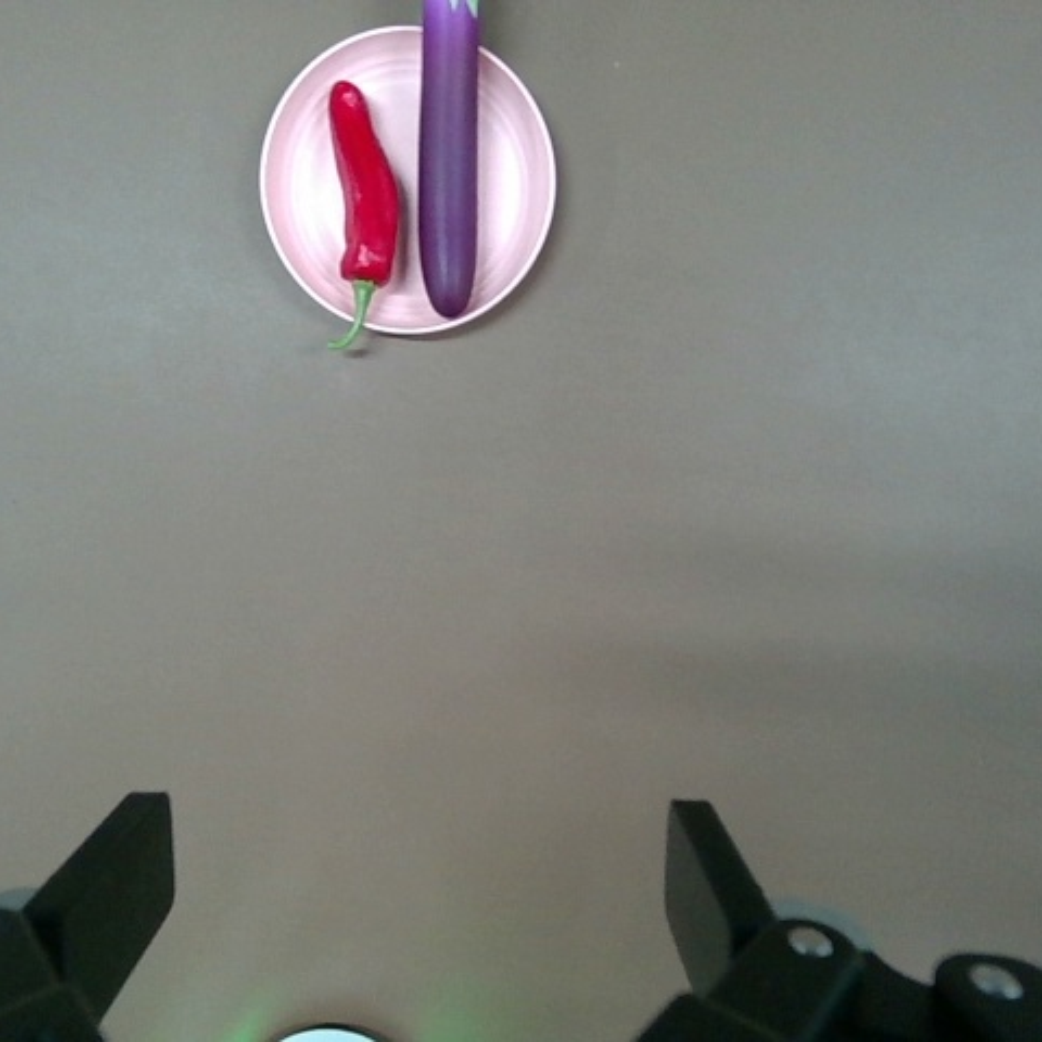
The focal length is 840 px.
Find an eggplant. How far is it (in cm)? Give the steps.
Location: (450, 233)
Endpoints: (419, 158), (475, 158)
Size in pixels = 475 - 419 = 56 px
Physical size: about 3.6 cm
Depth = focal length * physical size / size in pixels = 840 * 3.6 / 56 = 54.0 cm
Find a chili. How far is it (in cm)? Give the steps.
Location: (363, 168)
Endpoints: (364, 96), (364, 324)
Size in pixels = 324 - 96 = 228 px
Physical size: about 14.7 cm
Depth = focal length * physical size / size in pixels = 840 * 14.7 / 228 = 54.2 cm
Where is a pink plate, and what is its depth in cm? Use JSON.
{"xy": [300, 189], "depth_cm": 57.7}
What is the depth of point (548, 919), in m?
0.665
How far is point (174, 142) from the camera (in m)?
0.583
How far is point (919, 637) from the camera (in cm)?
63.1
